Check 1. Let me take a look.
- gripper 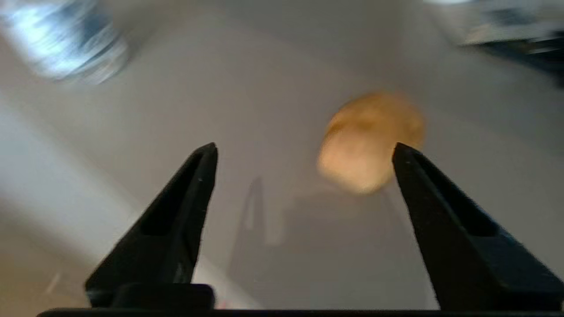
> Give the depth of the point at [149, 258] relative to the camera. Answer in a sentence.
Looking through the camera, the point at [149, 258] is about 0.069 m away.
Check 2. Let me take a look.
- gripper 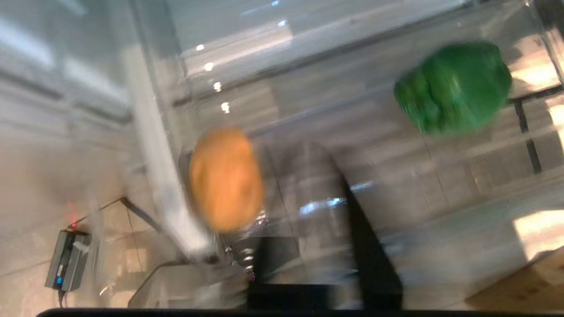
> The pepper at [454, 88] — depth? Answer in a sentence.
The pepper at [454, 88] appears at a camera distance of 0.209 m.
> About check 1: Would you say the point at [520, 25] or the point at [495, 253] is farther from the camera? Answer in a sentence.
Measured from the camera, the farther of the point at [520, 25] and the point at [495, 253] is the point at [520, 25].
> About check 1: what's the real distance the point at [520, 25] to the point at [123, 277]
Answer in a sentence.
Taking depth into account, the point at [520, 25] and the point at [123, 277] are 0.388 m apart.
